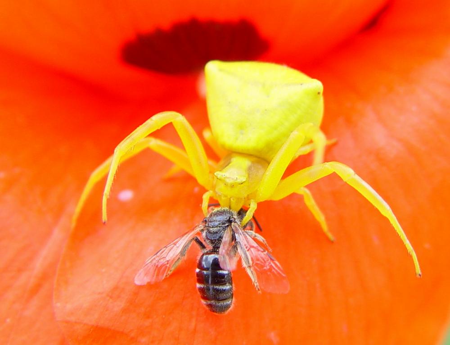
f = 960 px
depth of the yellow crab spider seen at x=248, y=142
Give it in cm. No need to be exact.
6 cm
